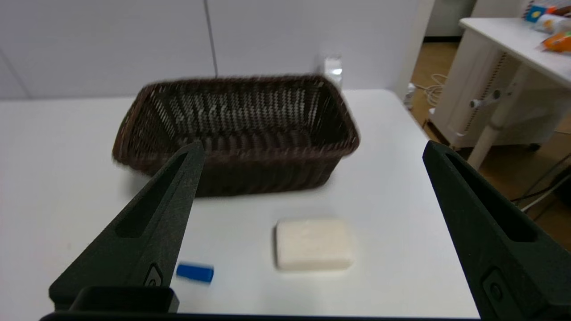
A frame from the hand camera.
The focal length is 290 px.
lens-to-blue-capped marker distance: 31.5cm
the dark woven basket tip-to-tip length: 28.9cm
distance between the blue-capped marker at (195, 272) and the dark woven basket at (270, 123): 28.5cm
